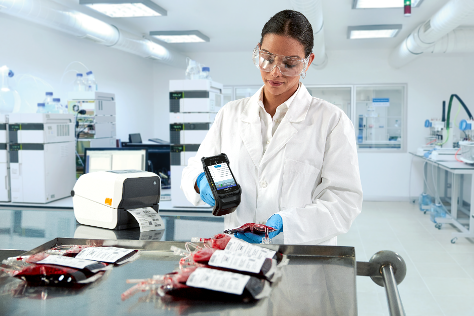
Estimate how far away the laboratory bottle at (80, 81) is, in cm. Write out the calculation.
Endpoints: (79, 73), (79, 91)
True span ~ 22.5 cm
Span in pixels = 91 - 73 = 18 px
Focal length ~ 400 px
Distance = focal length * true span / span in pixels = 400 * 22.5 / 18 = 500.0 cm
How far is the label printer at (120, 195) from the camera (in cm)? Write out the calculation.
Endpoints: (70, 193), (160, 193)
True span ~ 34.8 cm
Span in pixels = 160 - 70 = 90 px
Distance = focal length * true span / span in pixels = 400 * 34.8 / 90 = 154.7 cm
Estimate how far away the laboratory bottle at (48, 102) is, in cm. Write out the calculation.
Endpoints: (47, 91), (50, 113)
True span ~ 23.9 cm
Span in pixels = sqrt((50 - 47)**2 + (113 - 91)**2) = 22 px
Distance = focal length * true span / span in pixels = 400 * 23.9 / 22 = 434.5 cm
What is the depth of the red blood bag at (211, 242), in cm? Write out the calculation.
Endpoints: (192, 237), (228, 242)
True span ~ 8.6 cm
Span in pixels = sqrt((228 - 192)**2 + (242 - 237)**2) = 36 px
Distance = focal length * true span / span in pixels = 400 * 8.6 / 36 = 95.6 cm
